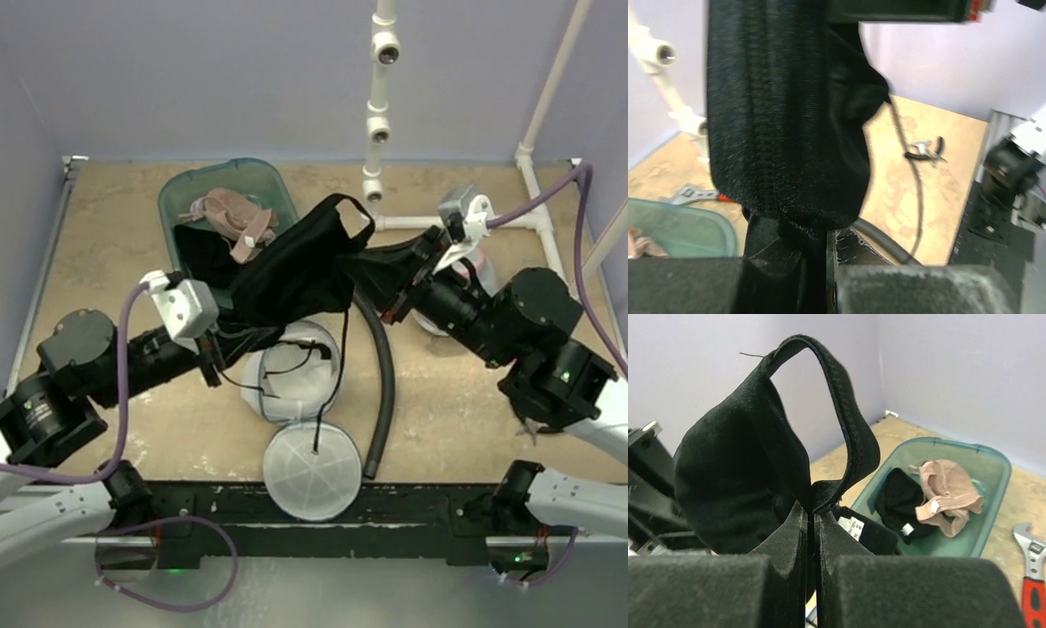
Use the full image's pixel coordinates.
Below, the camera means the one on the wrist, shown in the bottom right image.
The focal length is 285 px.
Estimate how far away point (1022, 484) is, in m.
0.631
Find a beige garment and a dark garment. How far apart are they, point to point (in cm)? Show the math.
Beige garment: at (944, 486), depth ≈ 60.8 cm
Dark garment: at (897, 497), depth ≈ 62.9 cm
Offset in the image plane ≈ 9.8 cm
Depth offset = 62.9 − 60.8 = 2.1 cm
Straight-line distance = √(offset in the image plane² + depth offset²) = √(9.8² + 2.1²) = 10.0 cm
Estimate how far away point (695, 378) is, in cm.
64.9
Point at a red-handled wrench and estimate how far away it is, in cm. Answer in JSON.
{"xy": [1031, 572], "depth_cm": 48.1}
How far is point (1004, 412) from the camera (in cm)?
65.8
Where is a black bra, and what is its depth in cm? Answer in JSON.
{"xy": [741, 478], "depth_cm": 13.7}
